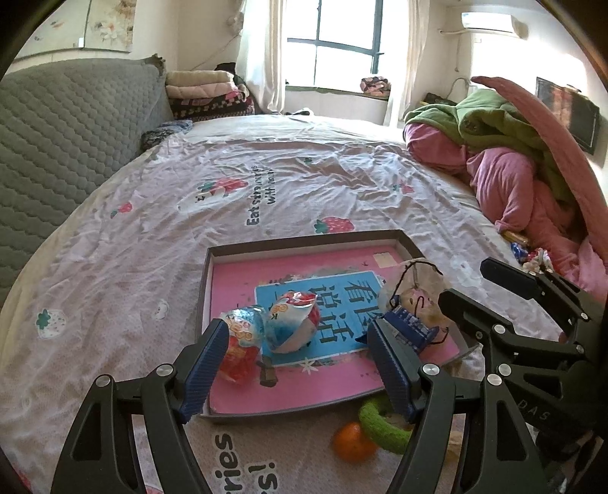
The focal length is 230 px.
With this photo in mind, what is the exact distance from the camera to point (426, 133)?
736 millimetres

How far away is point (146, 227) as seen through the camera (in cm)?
37.3

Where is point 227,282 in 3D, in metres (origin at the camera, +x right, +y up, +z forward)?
(-0.099, -0.030, 0.304)

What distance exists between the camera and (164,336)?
232mm

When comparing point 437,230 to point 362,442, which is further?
point 437,230

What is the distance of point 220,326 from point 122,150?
109.0 centimetres

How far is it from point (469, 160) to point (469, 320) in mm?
812

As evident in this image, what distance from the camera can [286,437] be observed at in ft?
0.559

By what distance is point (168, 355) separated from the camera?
217 millimetres

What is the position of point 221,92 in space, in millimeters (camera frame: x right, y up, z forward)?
(-568, 1210, 1296)

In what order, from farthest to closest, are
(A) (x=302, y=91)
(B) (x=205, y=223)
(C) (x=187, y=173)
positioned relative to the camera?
(A) (x=302, y=91) → (C) (x=187, y=173) → (B) (x=205, y=223)

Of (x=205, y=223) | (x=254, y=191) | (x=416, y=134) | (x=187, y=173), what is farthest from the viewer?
(x=416, y=134)

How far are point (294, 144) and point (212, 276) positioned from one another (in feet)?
1.956

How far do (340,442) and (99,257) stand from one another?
454mm

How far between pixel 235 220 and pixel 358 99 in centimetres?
278.0

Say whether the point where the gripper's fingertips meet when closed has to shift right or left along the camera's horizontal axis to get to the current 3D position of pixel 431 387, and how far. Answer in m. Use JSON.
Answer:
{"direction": "right", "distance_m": 0.046}

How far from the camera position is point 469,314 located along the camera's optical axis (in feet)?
0.360

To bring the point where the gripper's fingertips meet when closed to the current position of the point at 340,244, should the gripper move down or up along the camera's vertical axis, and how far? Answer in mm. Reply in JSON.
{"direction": "up", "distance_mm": 59}

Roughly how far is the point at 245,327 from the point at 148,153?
3.118ft

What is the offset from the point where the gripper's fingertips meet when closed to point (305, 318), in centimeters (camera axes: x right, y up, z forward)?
(0.5, -1.9, 8.3)

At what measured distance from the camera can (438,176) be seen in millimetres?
685

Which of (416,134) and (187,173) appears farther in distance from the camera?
(416,134)

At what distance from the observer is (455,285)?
312 millimetres

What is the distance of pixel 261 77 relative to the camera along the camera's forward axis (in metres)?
1.814

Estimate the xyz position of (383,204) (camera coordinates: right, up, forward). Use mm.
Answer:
(182, 123, 485)

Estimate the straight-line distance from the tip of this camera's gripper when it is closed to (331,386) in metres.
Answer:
0.123
